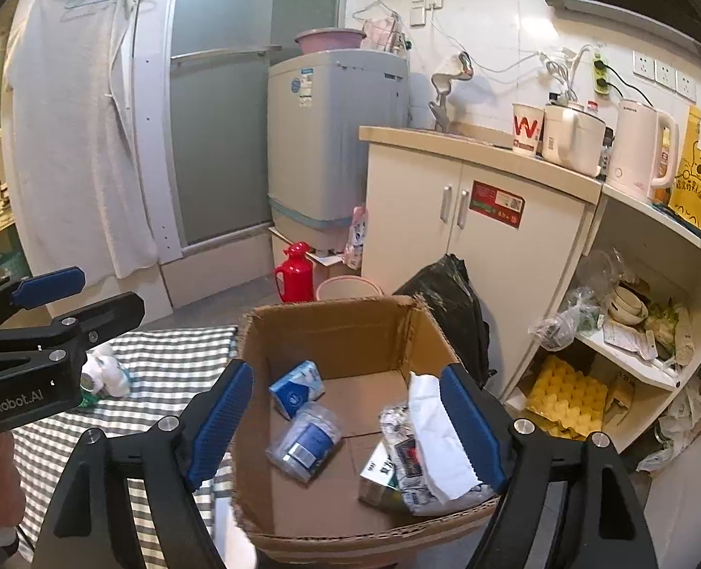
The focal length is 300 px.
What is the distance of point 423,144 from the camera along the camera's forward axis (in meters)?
0.734

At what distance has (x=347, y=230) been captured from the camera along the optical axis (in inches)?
45.31

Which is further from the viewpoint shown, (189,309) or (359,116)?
(189,309)

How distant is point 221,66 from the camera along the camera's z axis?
3.031 feet

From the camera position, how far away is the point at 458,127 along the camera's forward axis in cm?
102.1

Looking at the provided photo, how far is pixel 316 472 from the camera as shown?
312 millimetres

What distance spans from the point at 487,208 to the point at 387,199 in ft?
1.158

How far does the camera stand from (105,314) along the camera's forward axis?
102mm

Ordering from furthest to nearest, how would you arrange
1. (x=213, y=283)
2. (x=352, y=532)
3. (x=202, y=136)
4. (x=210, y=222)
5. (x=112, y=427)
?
(x=213, y=283), (x=210, y=222), (x=202, y=136), (x=112, y=427), (x=352, y=532)

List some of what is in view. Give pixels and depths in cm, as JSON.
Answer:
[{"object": "white paper packet", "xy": [439, 448], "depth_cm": 19.5}, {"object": "grey striped cloth", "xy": [175, 362], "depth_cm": 38.6}, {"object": "small carton", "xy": [376, 479], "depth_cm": 23.1}, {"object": "blue tissue pack", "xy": [297, 388], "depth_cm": 37.9}, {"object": "open cardboard box", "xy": [328, 333], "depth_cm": 39.2}]

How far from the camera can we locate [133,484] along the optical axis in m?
0.216

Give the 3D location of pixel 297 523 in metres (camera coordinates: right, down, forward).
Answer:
(-0.060, 0.271, 0.253)

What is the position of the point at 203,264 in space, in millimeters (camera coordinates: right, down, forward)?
(-704, -98, 1307)

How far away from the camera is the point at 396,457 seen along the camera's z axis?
23.8cm

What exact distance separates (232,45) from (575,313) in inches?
61.37

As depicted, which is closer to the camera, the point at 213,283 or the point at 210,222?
the point at 210,222

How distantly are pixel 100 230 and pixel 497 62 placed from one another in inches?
64.85

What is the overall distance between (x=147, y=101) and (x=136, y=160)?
248 millimetres
